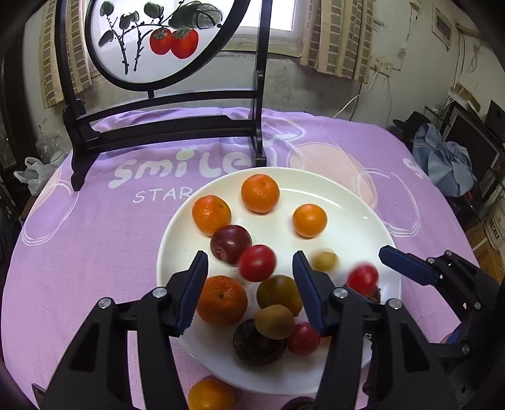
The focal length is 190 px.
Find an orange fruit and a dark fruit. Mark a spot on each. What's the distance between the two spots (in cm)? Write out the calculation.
Orange fruit: at (260, 190), depth ≈ 21.8 cm
Dark fruit: at (230, 241), depth ≈ 17.1 cm
Offset in the image plane ≈ 5.8 cm
Depth offset = 21.8 − 17.1 = 4.7 cm
Distance = √(offset in the image plane² + depth offset²) = √(5.8² + 4.7²) = 7.5 cm
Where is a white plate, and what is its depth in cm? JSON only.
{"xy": [355, 232], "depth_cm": 22.2}
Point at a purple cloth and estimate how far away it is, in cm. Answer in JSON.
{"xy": [86, 245], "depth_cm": 18.5}
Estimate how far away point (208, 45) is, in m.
0.17
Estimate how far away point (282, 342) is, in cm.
12.5
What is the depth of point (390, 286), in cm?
15.7
